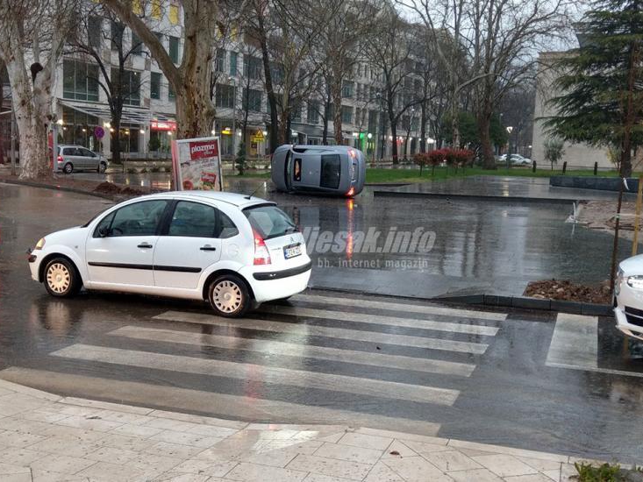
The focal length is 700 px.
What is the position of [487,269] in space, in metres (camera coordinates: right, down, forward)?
(2.99, 0.51, 12.53)

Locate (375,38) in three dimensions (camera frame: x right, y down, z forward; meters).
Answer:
(4.35, -16.18, 55.63)

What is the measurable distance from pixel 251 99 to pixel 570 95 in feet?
125

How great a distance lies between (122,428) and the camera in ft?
16.6

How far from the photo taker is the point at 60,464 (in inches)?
173

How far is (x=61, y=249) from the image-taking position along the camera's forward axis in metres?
9.67

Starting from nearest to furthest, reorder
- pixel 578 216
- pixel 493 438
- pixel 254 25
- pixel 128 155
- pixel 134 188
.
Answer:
1. pixel 493 438
2. pixel 578 216
3. pixel 134 188
4. pixel 254 25
5. pixel 128 155

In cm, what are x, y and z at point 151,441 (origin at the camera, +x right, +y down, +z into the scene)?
(-118, 138, 481)

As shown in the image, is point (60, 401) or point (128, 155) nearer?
point (60, 401)

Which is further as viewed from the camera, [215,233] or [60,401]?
[215,233]

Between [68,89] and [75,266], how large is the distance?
52061mm

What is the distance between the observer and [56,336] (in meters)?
7.93

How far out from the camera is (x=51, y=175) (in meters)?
32.8

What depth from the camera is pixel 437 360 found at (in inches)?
287

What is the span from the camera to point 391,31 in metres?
52.7

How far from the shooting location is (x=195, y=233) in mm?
9043

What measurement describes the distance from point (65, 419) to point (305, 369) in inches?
96.2

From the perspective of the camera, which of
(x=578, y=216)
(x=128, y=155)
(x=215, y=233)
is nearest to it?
(x=215, y=233)

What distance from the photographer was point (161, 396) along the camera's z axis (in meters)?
6.09

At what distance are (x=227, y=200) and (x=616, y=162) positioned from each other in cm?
5448

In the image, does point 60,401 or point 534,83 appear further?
point 534,83

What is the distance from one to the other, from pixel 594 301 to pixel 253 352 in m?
5.21

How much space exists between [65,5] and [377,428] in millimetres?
25674
